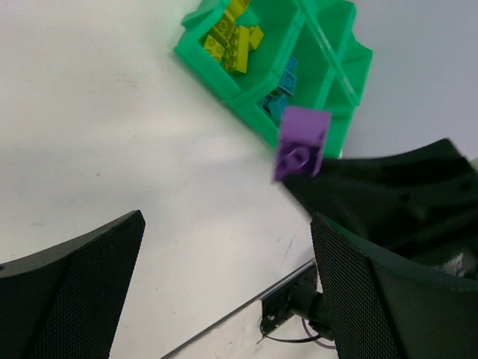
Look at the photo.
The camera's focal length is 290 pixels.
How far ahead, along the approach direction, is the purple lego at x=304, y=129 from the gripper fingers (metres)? 0.071 metres
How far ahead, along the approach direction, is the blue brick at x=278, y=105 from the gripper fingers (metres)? 0.308 metres
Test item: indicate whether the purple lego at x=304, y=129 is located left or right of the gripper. right
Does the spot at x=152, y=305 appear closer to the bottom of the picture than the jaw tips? yes
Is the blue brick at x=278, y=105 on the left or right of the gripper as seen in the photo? right
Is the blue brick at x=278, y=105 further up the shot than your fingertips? yes
